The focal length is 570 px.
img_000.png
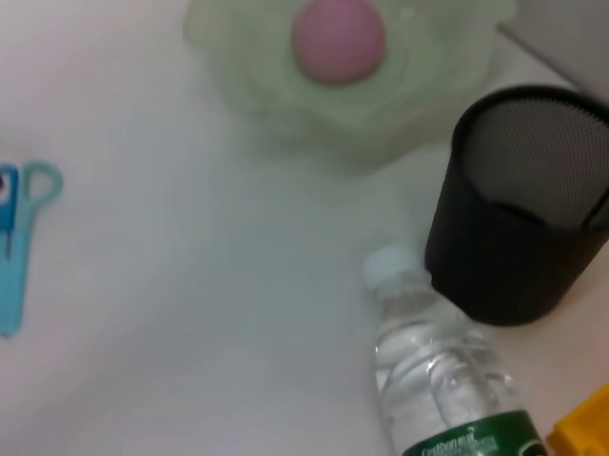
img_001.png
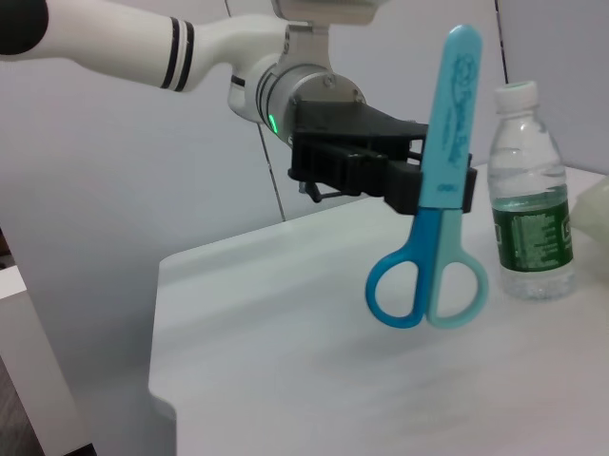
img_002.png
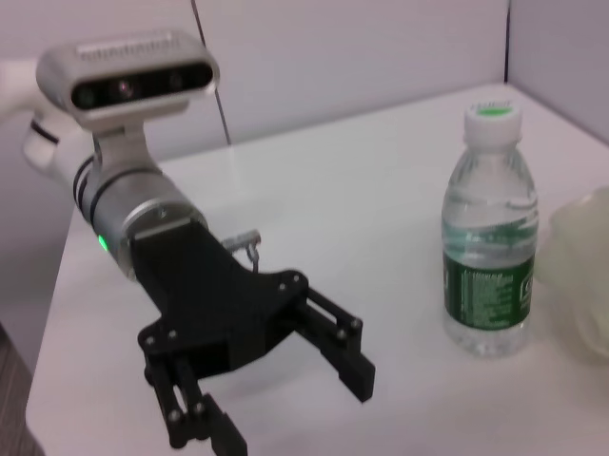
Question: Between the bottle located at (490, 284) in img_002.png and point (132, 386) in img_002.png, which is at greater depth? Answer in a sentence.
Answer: Between the bottle located at (490, 284) in img_002.png and point (132, 386) in img_002.png, the one lying at greater depth is point (132, 386) in img_002.png.

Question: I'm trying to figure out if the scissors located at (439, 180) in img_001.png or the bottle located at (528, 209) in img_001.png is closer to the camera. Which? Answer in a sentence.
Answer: Comparing the scissors located at (439, 180) in img_001.png and the bottle located at (528, 209) in img_001.png, the smaller distance from the camera belongs to the scissors.

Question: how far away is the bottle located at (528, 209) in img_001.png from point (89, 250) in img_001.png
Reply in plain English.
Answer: Straight-line distance, point (89, 250) in img_001.png to the bottle located at (528, 209) in img_001.png: 65 cm.

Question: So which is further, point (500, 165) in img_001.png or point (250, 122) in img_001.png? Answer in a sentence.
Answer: From the camera's viewpoint, the farther of point (500, 165) in img_001.png and point (250, 122) in img_001.png is point (250, 122) in img_001.png.

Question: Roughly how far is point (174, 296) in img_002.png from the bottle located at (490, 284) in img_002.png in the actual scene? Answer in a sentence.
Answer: Measured in 3D, the distance from point (174, 296) in img_002.png to the bottle located at (490, 284) in img_002.png is 21 cm.

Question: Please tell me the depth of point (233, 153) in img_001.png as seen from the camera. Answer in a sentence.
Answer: The photo places point (233, 153) in img_001.png at a depth of 88 cm.

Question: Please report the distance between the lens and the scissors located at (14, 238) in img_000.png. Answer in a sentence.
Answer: The camera is separated from the scissors located at (14, 238) in img_000.png by 35 cm.

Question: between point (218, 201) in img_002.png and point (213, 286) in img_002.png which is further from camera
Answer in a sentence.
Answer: Of point (218, 201) in img_002.png and point (213, 286) in img_002.png, the more remote from the camera is point (218, 201) in img_002.png.

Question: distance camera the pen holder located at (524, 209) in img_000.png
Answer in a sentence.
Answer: The camera is separated from the pen holder located at (524, 209) in img_000.png by 33 cm.

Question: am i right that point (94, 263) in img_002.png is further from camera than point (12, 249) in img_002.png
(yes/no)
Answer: no

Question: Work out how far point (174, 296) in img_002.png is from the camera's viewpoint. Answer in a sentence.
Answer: The range from the camera to point (174, 296) in img_002.png is 28 cm.

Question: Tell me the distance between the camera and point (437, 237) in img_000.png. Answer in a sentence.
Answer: The camera is separated from point (437, 237) in img_000.png by 30 cm.

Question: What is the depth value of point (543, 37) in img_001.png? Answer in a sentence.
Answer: The camera is separated from point (543, 37) in img_001.png by 81 cm.

